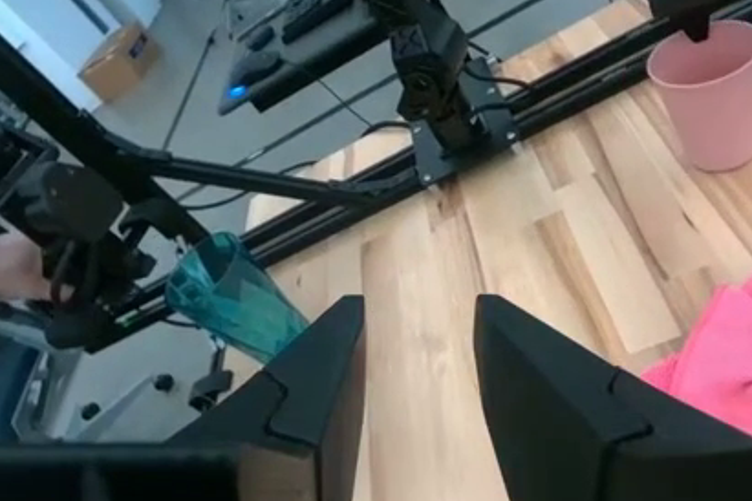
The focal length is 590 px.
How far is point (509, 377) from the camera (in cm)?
8.7
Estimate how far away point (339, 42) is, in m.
1.055
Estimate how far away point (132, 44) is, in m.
4.879
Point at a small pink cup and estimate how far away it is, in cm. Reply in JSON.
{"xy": [719, 112], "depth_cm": 47.2}
